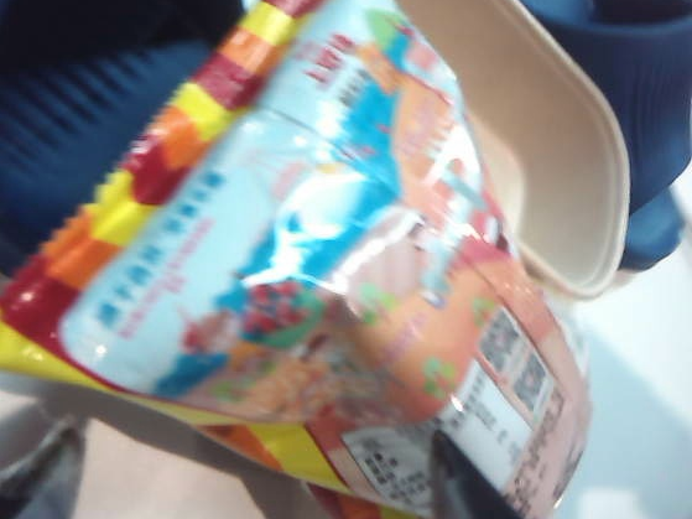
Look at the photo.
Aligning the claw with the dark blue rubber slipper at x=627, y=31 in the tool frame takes 16 centimetres to the right and 3 centimetres up.
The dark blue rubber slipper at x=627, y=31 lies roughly 27 centimetres from the fingertips.
